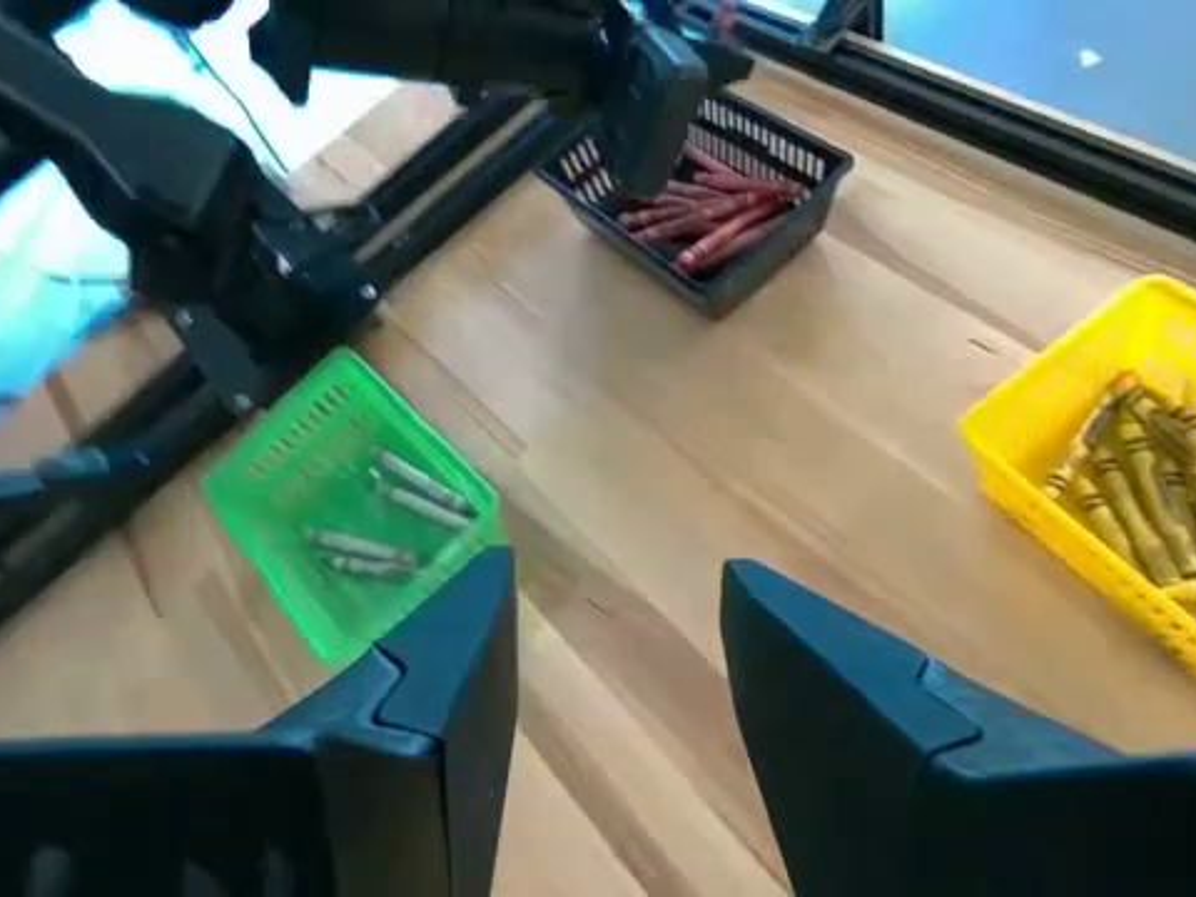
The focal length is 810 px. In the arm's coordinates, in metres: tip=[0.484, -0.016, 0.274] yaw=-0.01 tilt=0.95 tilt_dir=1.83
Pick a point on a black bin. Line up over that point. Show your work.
Black bin: at (778, 153)
Going straight down, the gripper lands at: (822, 820)
Offset right in the image ≈ 0.034 m (as if seen from straight overhead; perspective puts the point's pixel left of the landing spot)
Offset up in the image ≈ 0.342 m
Image right, in the arm's axes = (cos(yaw), sin(yaw)) = (cos(-0.01), sin(-0.01)) = (1.000, -0.010)
Image up, in the arm's axes = (-sin(yaw), cos(yaw)) = (0.010, 1.000)
Move = offset right × image right + offset up × image up = 0.034 × (1.000, -0.010) + 0.342 × (0.010, 1.000) = (0.037, 0.342) m
New position = tip + move = (0.484, -0.016) + (0.037, 0.342) = (0.521, 0.326) m
Length of the move = √(0.037² + 0.342²) = 0.344 m
Already lined up (within 0.02 m)? 0.344 ≥ 0.02, so no
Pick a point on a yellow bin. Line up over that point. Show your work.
Yellow bin: at (1164, 335)
Going straight down, the gripper lands at: (822, 820)
Offset right in the image ≈ 0.175 m
Offset up in the image ≈ 0.181 m
Image right, in the arm's axes = (cos(yaw), sin(yaw)) = (cos(-0.01), sin(-0.01)) = (1.000, -0.010)
Image up, in the arm's axes = (-sin(yaw), cos(yaw)) = (0.010, 1.000)
Move = offset right × image right + offset up × image up = 0.175 × (1.000, -0.010) + 0.181 × (0.010, 1.000) = (0.177, 0.179) m
New position = tip + move = (0.484, -0.016) + (0.177, 0.179) = (0.661, 0.163) m
Length of the move = √(0.177² + 0.179²) = 0.252 m
Already lined up (within 0.02 m)? 0.252 ≥ 0.02, so no
